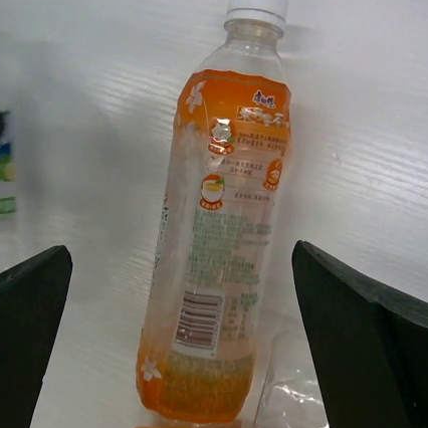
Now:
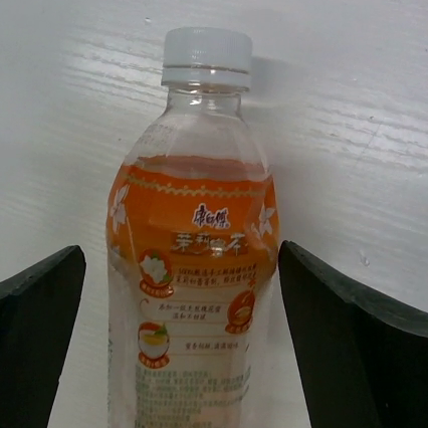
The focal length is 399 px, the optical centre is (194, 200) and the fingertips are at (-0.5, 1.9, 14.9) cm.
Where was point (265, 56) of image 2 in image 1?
[293, 23]
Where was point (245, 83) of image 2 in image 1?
[282, 27]
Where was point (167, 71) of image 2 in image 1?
[231, 14]
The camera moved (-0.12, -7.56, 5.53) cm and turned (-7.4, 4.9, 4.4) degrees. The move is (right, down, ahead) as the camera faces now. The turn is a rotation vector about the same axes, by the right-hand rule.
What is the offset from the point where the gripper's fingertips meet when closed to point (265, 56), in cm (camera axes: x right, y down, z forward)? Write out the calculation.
Same point in image 1: (293, 23)
Lens distortion: small
Corrected for the turn = (293, 23) rotated by (7.4, -4.9, -4.4) degrees = (247, -45)
Shift in y = -45 − 56 = -101 px
Pixels from centre = -45 − 200 = -245 px
Depth = (focal length × move down − pixels from centre × move ahead) ÷ shift = (399 × (-7.56) − (-245) × 5.53) ÷ (-101) = (-3016.44 − (-1354.85)) ÷ (-101) = -1661.59 ÷ (-101) = 16.5 cm
Right of the camera = (x − centre x) × depth ÷ focal length = (265 − 194) × 16.5 ÷ 399 = 2.9 cm
Down from the camera = (y − centre y) × depth ÷ focal length = (56 − 200) × 16.5 ÷ 399 = -6.0 cm
Offset = (right, down, depth) − fingertips = (2.9, -6.0, 16.5) − (-0.5, 1.9, 14.9) = (3.4, -7.9, 1.6) cm
Would closing now pinch that exact spot? no
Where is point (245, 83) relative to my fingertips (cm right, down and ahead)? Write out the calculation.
Same point in image 1: (282, 27)
Lens distortion: small
Corrected for the turn = (282, 27) rotated by (7.4, -4.9, -4.4) degrees = (235, -41)
Shift in y = -41 − 83 = -124 px
Pixels from centre = -41 − 200 = -241 px
Depth = (focal length × move down − pixels from centre × move ahead) ÷ shift = (399 × (-7.56) − (-241) × 5.53) ÷ (-124) = (-3016.44 − (-1332.73)) ÷ (-124) = -1683.71 ÷ (-124) = 13.6 cm
Right of the camera = (x − centre x) × depth ÷ focal length = (245 − 194) × 13.6 ÷ 399 = 1.7 cm
Down from the camera = (y − centre y) × depth ÷ focal length = (83 − 200) × 13.6 ÷ 399 = -4.0 cm
Offset = (right, down, depth) − fingertips = (1.7, -4.0, 13.6) − (-0.5, 1.9, 14.9) = (2.2, -5.9, -1.3) cm
Would closing now pinch that exact spot? no
